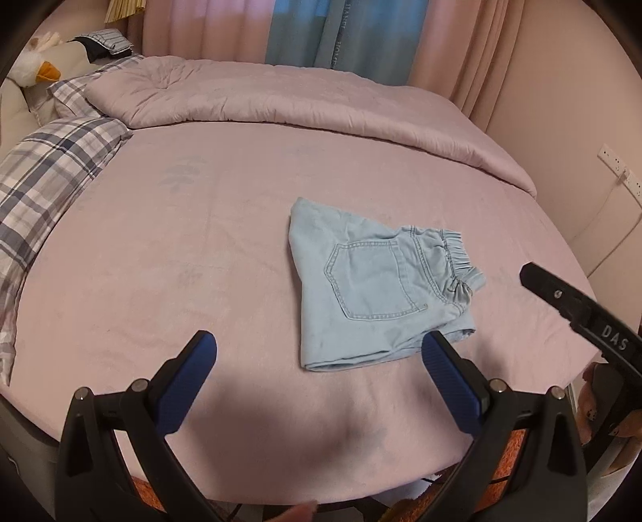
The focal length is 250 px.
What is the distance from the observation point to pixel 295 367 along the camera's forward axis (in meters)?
0.221

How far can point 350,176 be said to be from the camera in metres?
0.463

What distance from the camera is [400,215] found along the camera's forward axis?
0.408 meters

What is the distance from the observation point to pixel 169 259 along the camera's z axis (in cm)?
27.3

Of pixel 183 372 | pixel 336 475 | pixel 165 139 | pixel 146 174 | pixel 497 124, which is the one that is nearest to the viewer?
pixel 183 372

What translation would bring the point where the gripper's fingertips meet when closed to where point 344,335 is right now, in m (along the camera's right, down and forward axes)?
(0.023, 0.035, 0.100)

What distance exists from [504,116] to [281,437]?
6.197ft

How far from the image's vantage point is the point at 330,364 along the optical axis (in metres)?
0.225

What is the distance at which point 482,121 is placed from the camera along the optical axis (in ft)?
3.954

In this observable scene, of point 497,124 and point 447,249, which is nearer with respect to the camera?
point 447,249

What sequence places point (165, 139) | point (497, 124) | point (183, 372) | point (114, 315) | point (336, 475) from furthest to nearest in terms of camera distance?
point (497, 124) > point (165, 139) > point (114, 315) > point (336, 475) > point (183, 372)

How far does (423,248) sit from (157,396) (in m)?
0.318

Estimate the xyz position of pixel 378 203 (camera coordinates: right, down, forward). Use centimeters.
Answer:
(10.2, -10.6, 42.0)

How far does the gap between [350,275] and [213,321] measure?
0.508 feet

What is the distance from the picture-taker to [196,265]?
0.905ft

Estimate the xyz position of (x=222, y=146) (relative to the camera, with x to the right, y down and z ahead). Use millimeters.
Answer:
(-219, -261, 476)

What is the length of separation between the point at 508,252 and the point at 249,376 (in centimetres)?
52.4

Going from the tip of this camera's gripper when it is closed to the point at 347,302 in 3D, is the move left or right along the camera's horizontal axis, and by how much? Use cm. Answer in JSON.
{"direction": "right", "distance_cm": 2.7}

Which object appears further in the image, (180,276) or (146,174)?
(146,174)

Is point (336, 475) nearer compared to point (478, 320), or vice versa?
point (336, 475)

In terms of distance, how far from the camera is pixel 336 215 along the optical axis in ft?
1.063

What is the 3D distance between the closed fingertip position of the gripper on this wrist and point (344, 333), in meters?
0.109

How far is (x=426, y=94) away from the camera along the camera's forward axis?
1023mm

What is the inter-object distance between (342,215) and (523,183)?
34.86 inches

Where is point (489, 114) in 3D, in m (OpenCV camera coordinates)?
(1.139, -1.005, 1.146)

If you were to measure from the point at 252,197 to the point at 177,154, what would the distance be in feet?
0.819

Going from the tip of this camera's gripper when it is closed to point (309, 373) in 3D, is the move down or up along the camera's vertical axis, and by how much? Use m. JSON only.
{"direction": "down", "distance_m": 0.070}
